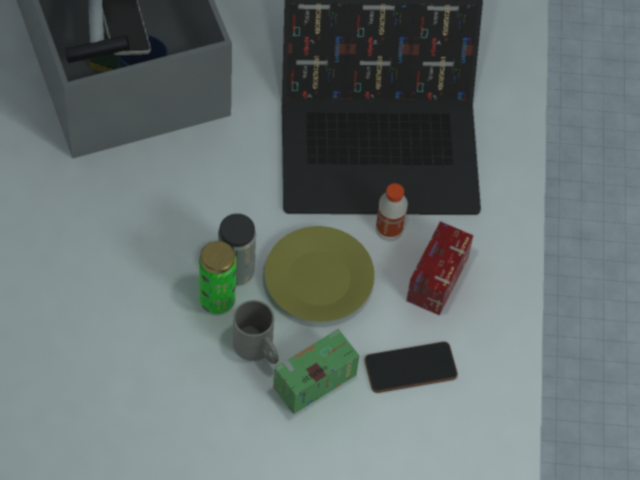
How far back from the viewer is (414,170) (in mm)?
3407

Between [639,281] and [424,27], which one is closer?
[424,27]

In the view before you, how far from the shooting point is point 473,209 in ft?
11.061

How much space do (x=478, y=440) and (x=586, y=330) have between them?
1246 mm

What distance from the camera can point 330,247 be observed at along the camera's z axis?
332.2 cm

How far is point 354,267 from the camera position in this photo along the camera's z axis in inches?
130.03

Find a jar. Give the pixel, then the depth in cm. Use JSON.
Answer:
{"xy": [217, 277], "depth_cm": 313.7}

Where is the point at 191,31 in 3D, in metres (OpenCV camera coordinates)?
(-0.241, -0.391, 3.552)

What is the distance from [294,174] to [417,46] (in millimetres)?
320

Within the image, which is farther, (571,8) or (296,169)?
(571,8)

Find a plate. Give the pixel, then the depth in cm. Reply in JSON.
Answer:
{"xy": [319, 273], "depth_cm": 329.8}

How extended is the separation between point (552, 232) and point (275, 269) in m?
1.345

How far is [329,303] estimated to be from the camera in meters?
3.269

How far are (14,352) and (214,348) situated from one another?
1.105 feet

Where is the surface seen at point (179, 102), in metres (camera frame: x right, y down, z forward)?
(-0.250, -0.244, 3.368)

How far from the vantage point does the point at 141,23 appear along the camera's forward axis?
341.0 centimetres

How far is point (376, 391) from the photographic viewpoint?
3.184 meters

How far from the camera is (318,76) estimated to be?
3439 mm

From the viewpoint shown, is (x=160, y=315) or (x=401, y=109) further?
(x=401, y=109)
